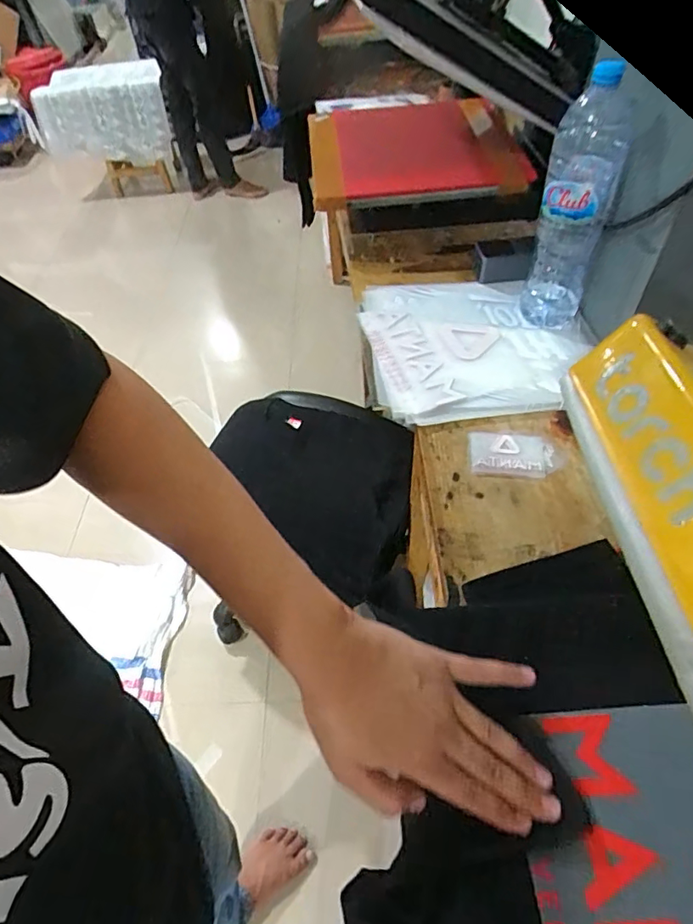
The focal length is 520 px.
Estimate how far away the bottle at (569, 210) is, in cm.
68.1
